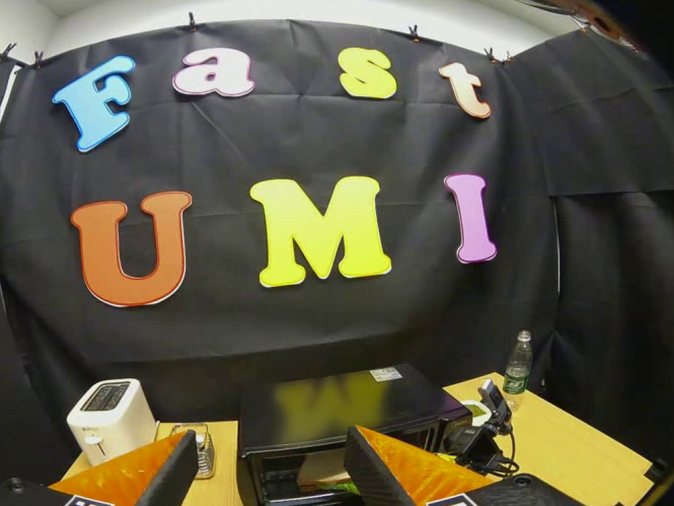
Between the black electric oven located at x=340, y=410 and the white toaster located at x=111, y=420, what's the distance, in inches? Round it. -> 15 inches
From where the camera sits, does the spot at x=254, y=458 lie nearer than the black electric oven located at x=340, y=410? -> yes
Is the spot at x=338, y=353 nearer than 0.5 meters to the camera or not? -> no
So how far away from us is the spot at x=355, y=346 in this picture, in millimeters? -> 779 millimeters
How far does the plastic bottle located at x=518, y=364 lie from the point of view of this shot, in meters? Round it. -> 0.59 meters
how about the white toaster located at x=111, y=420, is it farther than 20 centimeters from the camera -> yes
